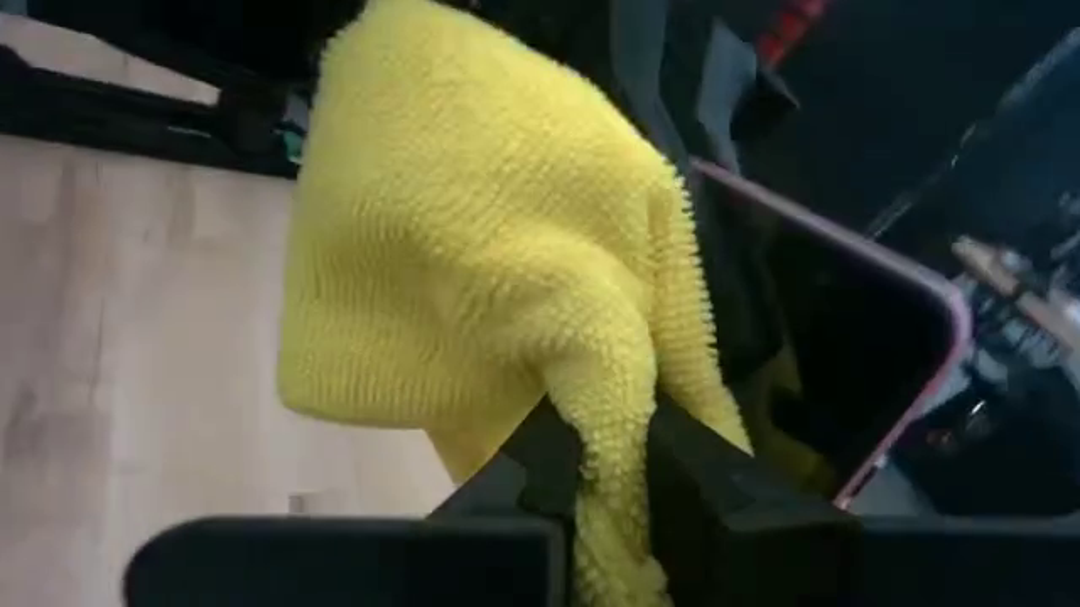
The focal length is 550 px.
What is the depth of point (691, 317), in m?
0.094
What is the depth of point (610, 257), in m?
0.092
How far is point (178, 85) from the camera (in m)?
0.525
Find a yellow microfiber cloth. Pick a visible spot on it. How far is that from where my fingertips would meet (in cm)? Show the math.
Where the fingertips would meet: pixel (595, 400), depth: about 10.9 cm
Yellow microfiber cloth: pixel (496, 287), depth: about 9.0 cm
Forward = object depth - fingertip depth = 9.0 - 10.9 = -1.9 cm
Right of the fingertips: about -1.8 cm
Down from the fingertips: about -2.2 cm
Total distance = sqrt(forward^2 + right^2 + down^2) = sqrt((-1.9)^2 + (-1.8)^2 + (-2.2)^2) = 3.4 cm
